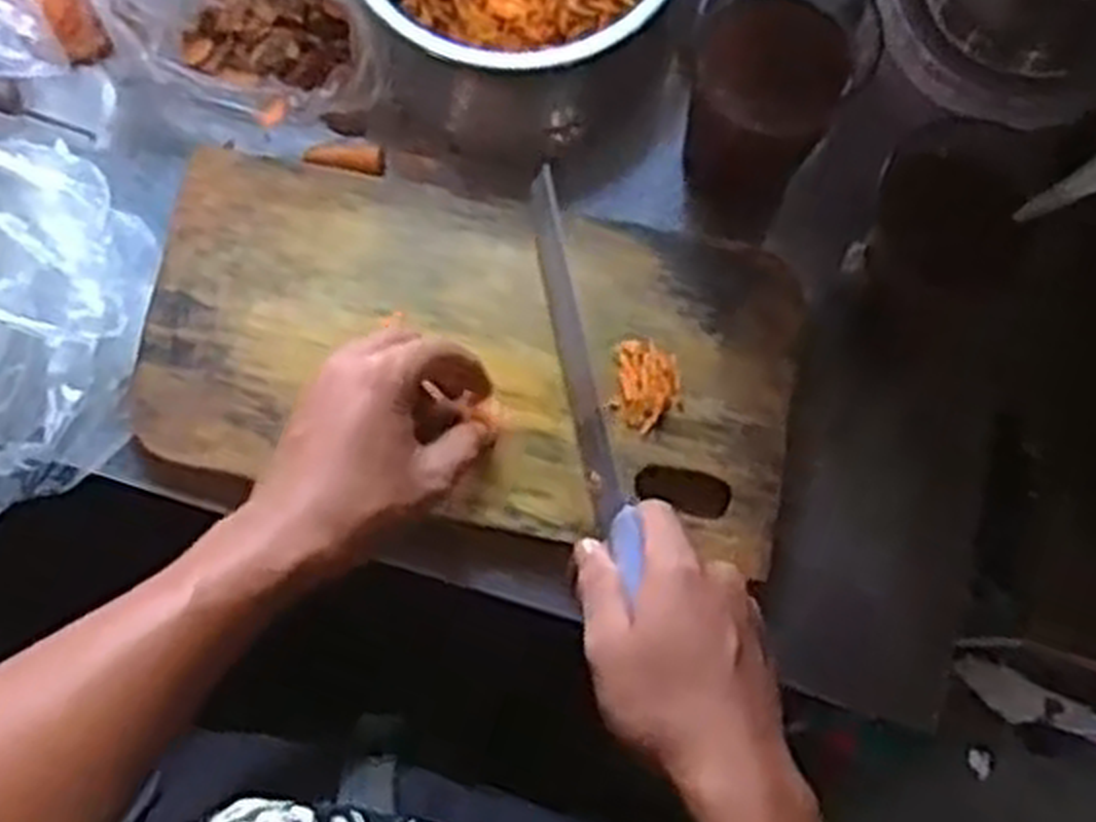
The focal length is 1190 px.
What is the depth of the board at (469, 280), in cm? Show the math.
Endpoints: (147, 305), (787, 422)
Real size ≈ 35.1 cm
Apparent size = √((787 - 147)² + (422 - 305)²) = 651 px
Distance = focal length · real size / apparent size = 1190 · 35.1 / 651 = 64.2 cm
